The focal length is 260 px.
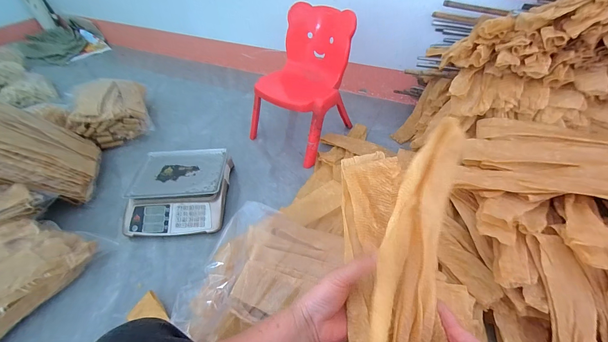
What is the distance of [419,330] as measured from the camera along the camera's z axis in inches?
10.23

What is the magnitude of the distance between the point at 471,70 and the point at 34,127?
156.1cm

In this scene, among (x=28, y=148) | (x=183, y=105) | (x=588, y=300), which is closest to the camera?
(x=588, y=300)

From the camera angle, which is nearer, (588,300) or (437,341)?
(437,341)

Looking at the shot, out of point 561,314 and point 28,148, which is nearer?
point 561,314

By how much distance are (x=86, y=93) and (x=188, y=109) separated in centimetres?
46.1

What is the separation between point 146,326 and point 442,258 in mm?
677

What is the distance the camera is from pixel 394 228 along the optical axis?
26.7 cm

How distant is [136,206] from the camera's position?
35.37 inches

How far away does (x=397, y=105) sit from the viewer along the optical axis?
144.0cm

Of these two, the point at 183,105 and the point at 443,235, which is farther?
the point at 183,105

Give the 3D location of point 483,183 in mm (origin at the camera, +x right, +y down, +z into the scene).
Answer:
(478, 33, 682)

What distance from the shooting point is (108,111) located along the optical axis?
116.4cm

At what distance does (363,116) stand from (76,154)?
1286 millimetres

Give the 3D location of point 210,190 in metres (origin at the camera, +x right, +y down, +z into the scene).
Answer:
(-0.337, 0.069, 0.922)

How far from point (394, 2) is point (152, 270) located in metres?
1.450

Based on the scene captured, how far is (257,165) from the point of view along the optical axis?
1132 millimetres

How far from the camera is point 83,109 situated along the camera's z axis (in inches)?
44.68

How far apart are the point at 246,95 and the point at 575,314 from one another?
5.079 feet

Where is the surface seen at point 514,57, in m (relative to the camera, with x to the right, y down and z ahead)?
(0.623, -0.337, 0.756)

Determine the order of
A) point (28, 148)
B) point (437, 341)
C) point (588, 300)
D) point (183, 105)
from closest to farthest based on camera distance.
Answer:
point (437, 341) → point (588, 300) → point (28, 148) → point (183, 105)

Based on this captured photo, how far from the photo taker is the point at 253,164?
3.724 ft

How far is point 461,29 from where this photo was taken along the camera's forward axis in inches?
43.30
